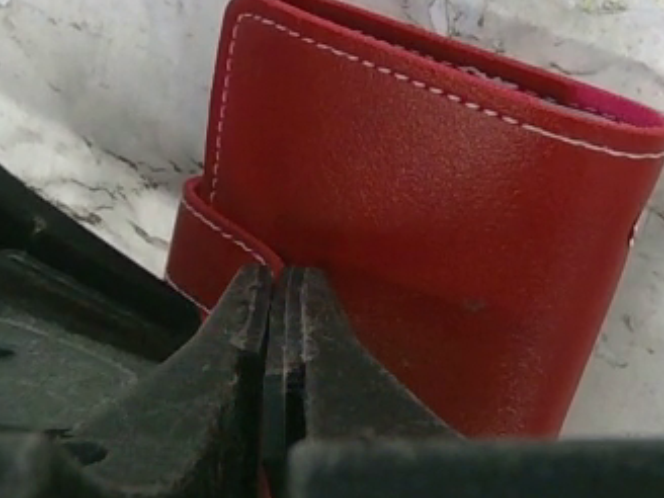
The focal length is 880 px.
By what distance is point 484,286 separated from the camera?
136 millimetres

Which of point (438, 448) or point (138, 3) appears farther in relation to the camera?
point (138, 3)

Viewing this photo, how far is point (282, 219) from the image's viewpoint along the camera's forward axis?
153mm

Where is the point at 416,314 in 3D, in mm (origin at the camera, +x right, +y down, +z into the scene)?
(14, 10, 143)

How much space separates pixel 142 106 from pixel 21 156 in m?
0.046

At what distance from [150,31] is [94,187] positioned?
4.4 centimetres

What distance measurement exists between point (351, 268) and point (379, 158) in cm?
2.0

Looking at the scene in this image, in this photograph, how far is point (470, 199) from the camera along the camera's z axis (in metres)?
0.132

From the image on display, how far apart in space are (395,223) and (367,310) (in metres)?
0.017

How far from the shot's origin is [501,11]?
139 mm

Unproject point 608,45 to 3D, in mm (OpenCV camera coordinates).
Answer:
(42, -31, 133)

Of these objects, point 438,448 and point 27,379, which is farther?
point 27,379

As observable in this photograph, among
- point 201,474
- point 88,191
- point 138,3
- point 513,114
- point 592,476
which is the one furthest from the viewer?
point 88,191

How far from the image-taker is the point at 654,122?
0.426 feet

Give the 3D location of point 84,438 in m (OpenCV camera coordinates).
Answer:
(-0.022, 0.017, 0.079)

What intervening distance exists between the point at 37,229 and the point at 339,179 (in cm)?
4.8

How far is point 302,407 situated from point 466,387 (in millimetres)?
60

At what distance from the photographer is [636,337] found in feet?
0.479

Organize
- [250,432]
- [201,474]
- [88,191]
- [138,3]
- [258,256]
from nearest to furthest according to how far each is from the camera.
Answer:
[201,474] → [250,432] → [258,256] → [138,3] → [88,191]

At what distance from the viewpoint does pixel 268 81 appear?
0.146 m

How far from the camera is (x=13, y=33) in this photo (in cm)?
20.3

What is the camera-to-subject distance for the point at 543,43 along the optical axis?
0.138m

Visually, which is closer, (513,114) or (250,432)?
(250,432)
